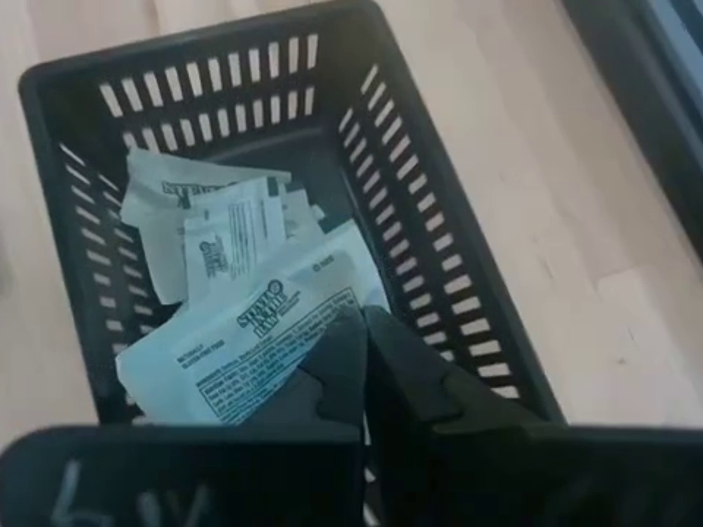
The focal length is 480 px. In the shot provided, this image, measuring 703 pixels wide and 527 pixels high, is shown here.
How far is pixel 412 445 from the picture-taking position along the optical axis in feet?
0.224

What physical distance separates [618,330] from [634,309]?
0.012 m

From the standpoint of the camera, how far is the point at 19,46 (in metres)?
0.185

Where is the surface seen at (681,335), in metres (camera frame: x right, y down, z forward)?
(0.135, 0.030, 0.207)

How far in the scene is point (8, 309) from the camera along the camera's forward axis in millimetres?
160

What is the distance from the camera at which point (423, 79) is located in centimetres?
21.7

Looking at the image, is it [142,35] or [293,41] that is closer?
[293,41]

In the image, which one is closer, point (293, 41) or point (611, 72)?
point (293, 41)

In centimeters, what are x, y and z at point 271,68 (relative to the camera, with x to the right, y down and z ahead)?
(-2.8, -6.8, 16.4)

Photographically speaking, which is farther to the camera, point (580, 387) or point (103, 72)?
point (580, 387)

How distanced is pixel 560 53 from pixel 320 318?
0.198m

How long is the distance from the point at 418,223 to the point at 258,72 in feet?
0.248

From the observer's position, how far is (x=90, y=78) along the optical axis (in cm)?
13.6

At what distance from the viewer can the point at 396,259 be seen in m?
0.178

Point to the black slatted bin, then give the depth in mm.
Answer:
[457,256], 150 mm

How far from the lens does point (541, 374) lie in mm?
136

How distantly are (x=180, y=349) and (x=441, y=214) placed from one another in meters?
0.088

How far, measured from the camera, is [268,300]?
10.7cm
